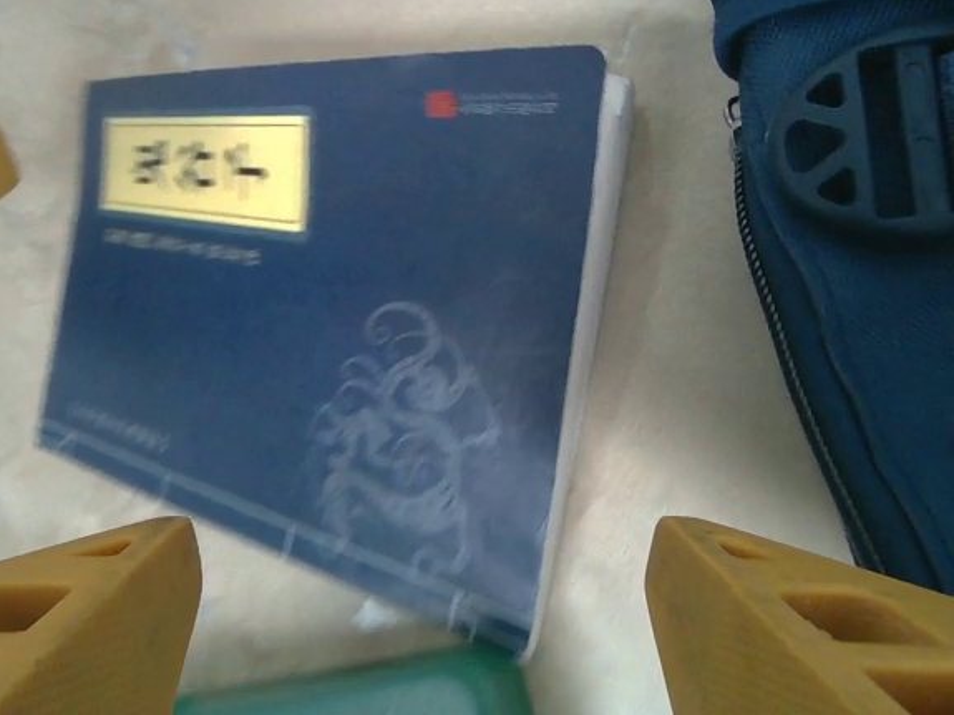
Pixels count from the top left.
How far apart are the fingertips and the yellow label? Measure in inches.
5.3 inches
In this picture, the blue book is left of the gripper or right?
Left
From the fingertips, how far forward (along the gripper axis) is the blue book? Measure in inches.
3.1 inches
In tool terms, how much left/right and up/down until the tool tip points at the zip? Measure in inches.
Right 2.4 inches; up 1.1 inches
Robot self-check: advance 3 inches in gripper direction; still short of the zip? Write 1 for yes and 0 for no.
0
